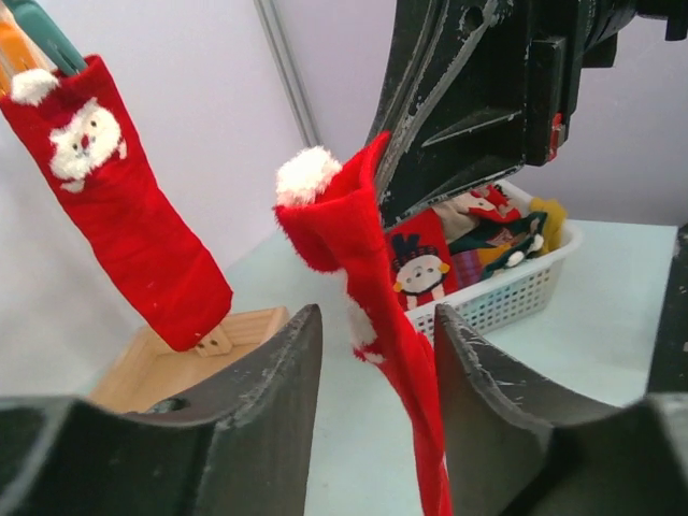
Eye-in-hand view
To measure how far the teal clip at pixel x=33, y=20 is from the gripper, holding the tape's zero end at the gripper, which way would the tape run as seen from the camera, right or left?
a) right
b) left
b) left
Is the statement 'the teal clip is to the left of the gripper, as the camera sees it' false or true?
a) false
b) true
b) true
